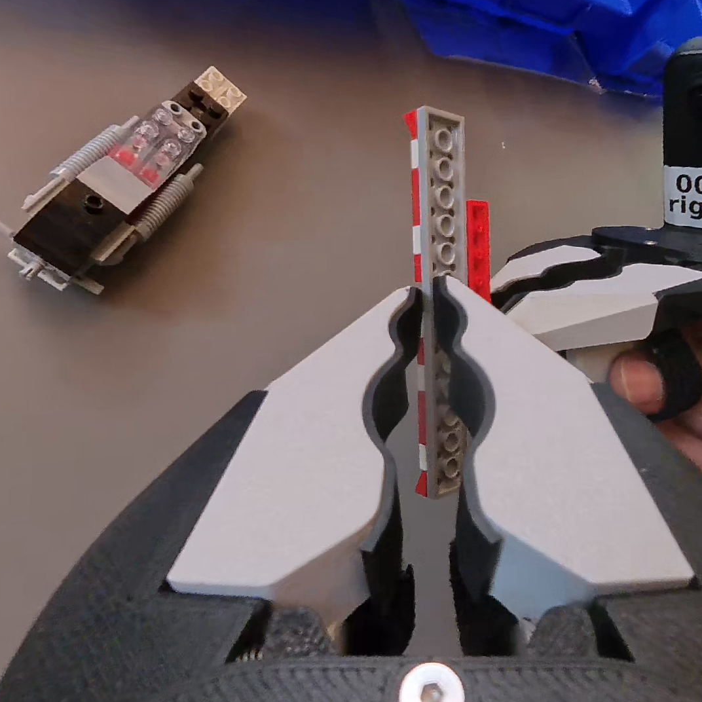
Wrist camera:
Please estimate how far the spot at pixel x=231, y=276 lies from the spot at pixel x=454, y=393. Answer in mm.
127 mm

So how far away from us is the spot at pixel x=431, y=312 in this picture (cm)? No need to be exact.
14 cm

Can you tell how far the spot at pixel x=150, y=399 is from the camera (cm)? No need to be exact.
18 cm

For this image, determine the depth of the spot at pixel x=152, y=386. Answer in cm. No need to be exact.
19 cm

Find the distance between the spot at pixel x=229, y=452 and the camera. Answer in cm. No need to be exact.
9 cm

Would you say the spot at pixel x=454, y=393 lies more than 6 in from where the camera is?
no

